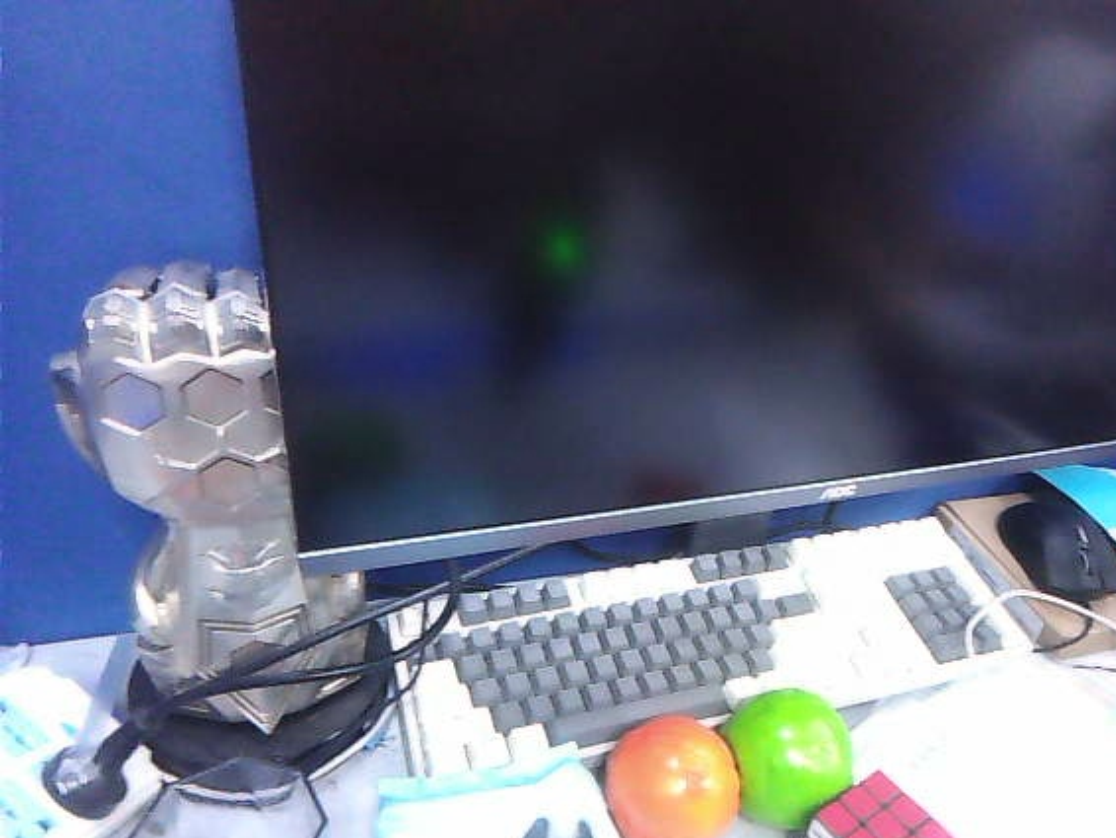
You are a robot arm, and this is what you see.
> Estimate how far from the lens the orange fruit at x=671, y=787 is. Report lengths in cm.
Maybe 48.0 cm.
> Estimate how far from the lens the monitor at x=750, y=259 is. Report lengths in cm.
Maybe 41.4 cm.
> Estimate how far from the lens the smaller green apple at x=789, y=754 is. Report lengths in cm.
Maybe 50.3 cm.
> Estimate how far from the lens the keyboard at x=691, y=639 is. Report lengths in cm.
Maybe 60.1 cm.
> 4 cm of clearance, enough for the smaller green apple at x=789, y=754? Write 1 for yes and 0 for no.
0
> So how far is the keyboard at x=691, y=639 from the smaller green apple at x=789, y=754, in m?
It comes to 0.119 m.
